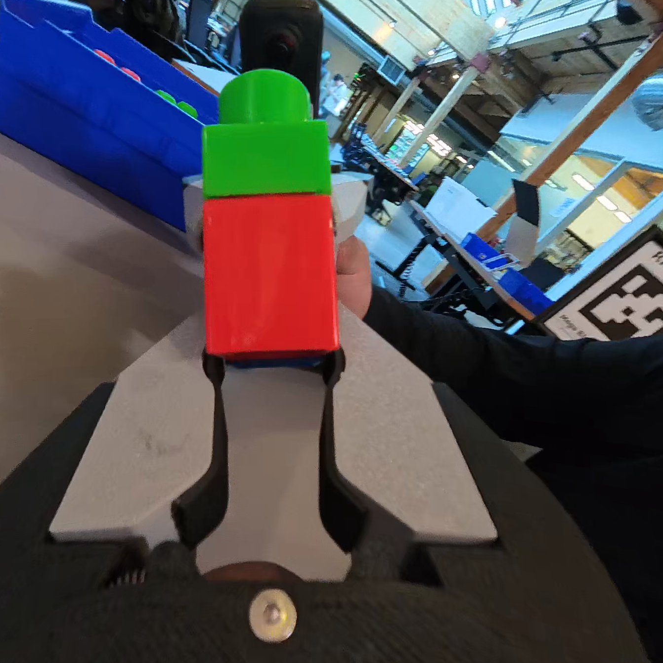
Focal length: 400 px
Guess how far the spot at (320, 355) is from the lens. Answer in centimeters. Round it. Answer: 11 cm
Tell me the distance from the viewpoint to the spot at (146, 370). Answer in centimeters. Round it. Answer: 9 cm
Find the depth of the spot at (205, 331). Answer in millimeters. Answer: 102 mm
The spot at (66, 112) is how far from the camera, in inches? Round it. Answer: 12 in
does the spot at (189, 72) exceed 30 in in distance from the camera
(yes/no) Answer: yes
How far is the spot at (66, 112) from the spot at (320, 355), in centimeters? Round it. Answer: 36 cm
